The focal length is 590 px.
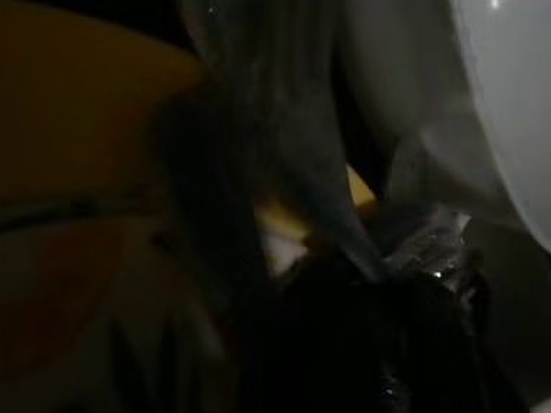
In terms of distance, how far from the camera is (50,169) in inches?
3.37

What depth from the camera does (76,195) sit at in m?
0.086

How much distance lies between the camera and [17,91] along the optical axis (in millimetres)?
86

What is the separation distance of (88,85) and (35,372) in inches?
1.57

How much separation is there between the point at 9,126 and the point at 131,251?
24mm

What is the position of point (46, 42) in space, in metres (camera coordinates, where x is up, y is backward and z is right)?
(0.023, -0.087, -0.032)

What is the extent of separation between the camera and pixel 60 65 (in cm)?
8.7

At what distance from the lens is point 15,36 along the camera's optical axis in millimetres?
86

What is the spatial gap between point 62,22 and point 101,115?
1.4 centimetres

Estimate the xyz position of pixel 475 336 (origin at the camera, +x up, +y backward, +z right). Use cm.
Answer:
(-1.7, -7.3, 2.6)

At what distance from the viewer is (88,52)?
0.088 meters

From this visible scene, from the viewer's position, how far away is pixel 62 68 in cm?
8.7

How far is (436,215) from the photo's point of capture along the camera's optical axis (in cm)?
10.0

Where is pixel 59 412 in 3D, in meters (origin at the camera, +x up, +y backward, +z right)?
(-0.026, -0.076, -0.027)

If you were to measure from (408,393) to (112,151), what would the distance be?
0.174 ft

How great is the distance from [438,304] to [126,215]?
0.045 meters

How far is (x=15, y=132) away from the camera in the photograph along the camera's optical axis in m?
0.086
